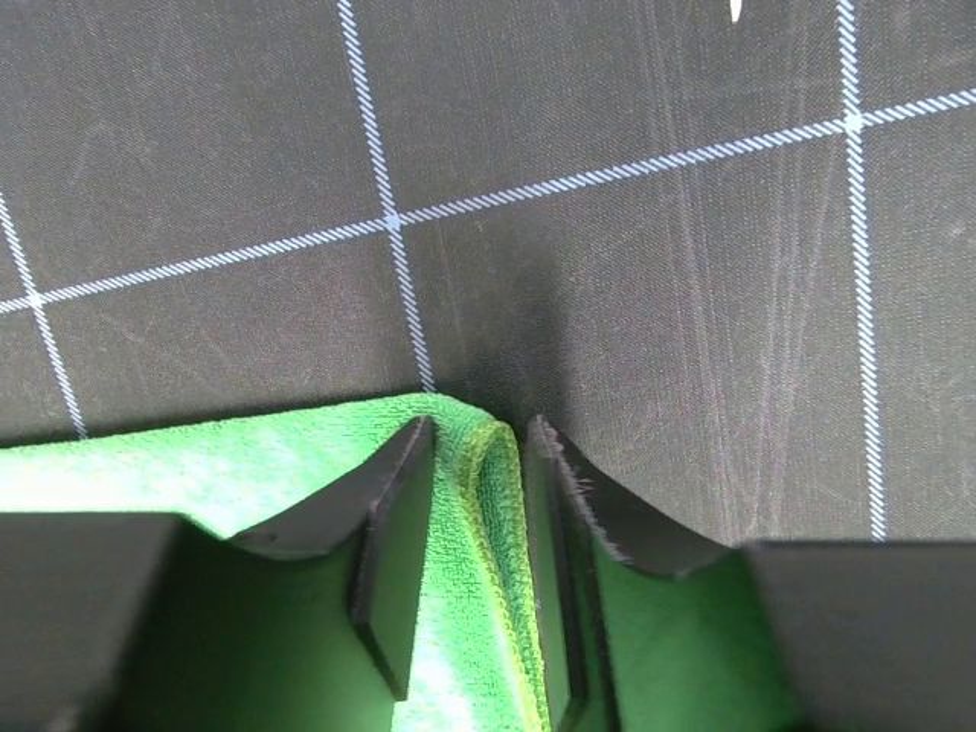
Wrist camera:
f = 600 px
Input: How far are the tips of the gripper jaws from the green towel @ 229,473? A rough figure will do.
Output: The gap is 0.07 m.
